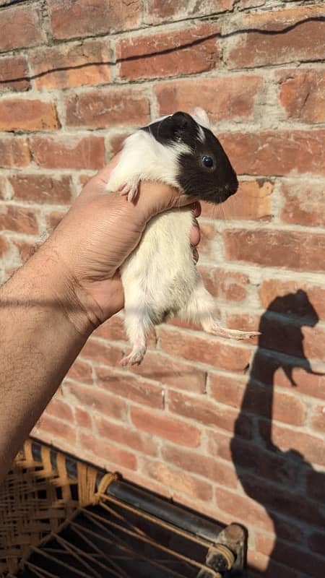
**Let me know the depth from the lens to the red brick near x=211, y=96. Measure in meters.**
1.286 meters

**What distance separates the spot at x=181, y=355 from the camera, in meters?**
1.566 meters

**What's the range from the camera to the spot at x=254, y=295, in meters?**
1.384 meters

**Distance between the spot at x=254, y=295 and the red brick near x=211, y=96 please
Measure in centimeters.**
43.8 centimeters

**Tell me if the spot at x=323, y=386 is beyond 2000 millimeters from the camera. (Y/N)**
N

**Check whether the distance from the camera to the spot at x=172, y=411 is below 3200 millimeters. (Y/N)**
Y

